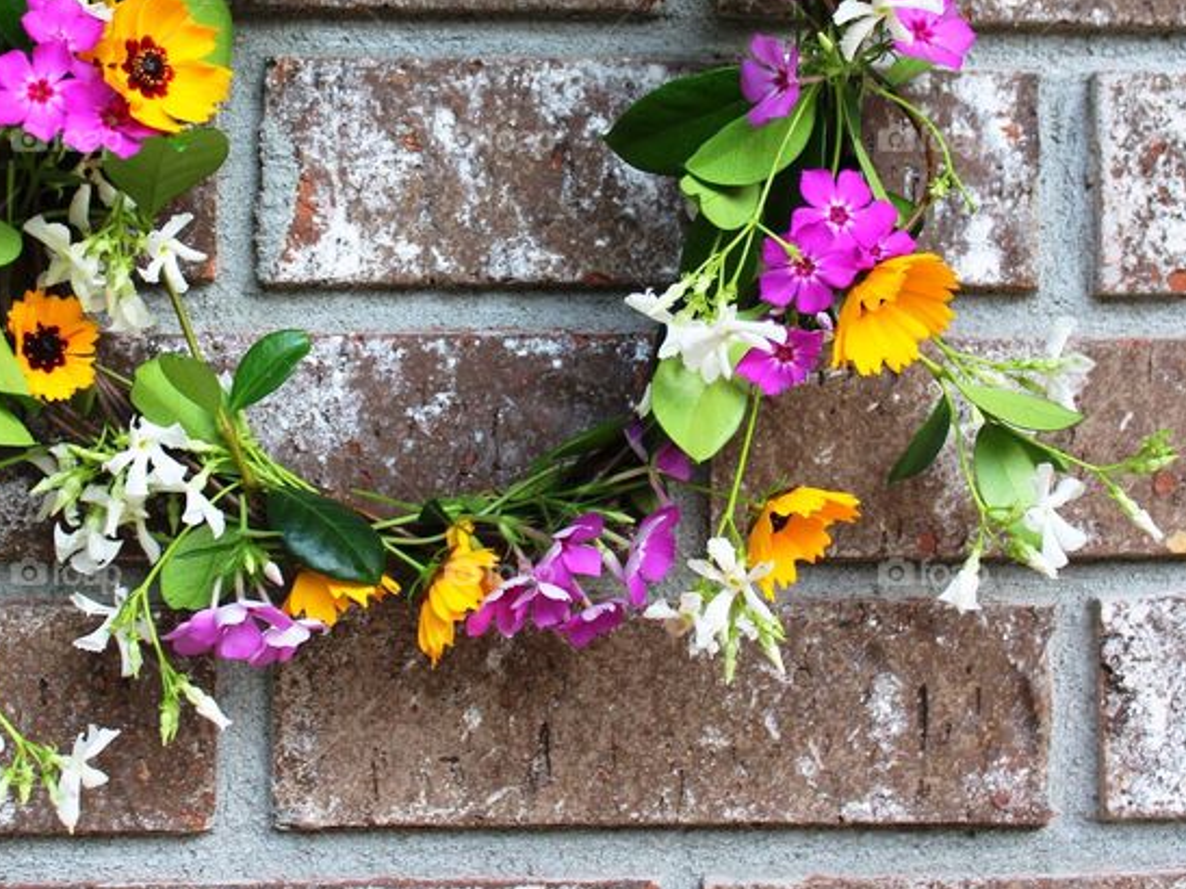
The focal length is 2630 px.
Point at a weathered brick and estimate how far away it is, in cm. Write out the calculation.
Pixel: (556, 176)
Edge pixels: (263, 170), (1030, 183)
Apparent size = √((1030 − 263)² + (183 − 170)²) = 767 px
Actual size ≈ 20.1 cm
Depth = focal length × actual size / apparent size = 2630 × 20.1 / 767 = 68.9 cm
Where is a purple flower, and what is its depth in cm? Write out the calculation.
Pixel: (241, 634)
Edge pixels: (168, 636), (319, 627)
Apparent size = √((319 − 168)² + (636 − 627)²) = 151 px
Actual size ≈ 3.8 cm
Depth = focal length × actual size / apparent size = 2630 × 3.8 / 151 = 66.2 cm
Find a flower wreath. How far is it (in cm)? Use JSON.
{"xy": [142, 142], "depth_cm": 64.0}
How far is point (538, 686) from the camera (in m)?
0.694
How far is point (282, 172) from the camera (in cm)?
68.7
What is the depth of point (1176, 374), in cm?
70.3
